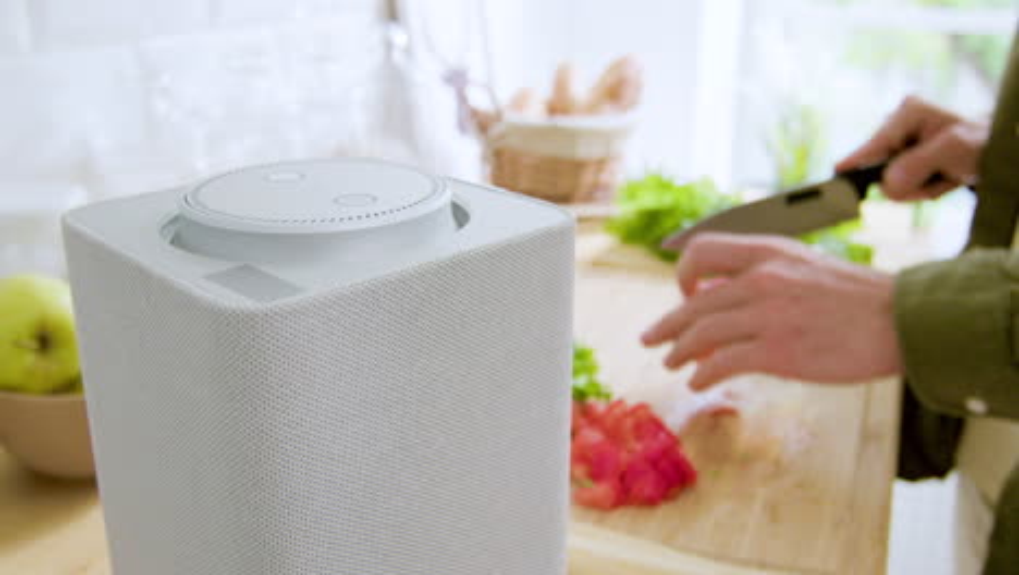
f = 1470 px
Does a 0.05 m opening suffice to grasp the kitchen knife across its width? Yep.
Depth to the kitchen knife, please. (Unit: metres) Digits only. 1.2
